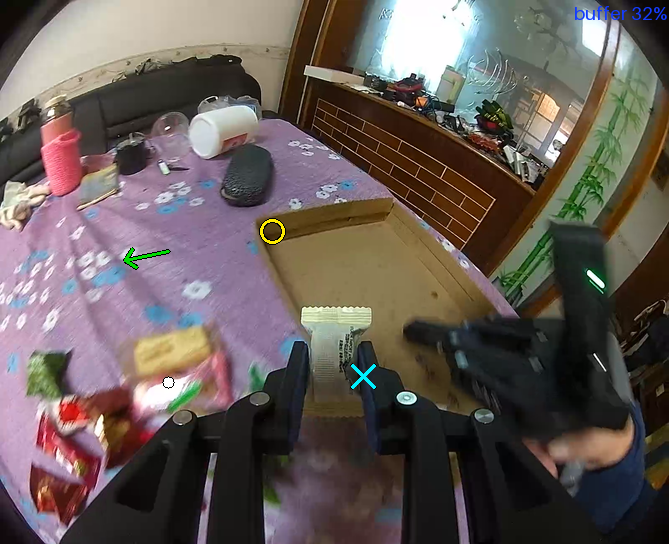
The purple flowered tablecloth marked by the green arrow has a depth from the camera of 8.4 inches.
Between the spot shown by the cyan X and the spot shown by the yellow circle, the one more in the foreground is the spot shown by the cyan X.
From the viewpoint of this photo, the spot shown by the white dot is 5.9 inches away.
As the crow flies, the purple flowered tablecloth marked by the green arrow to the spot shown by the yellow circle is 6.9 inches.
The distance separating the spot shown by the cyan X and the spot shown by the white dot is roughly 5.8 inches.
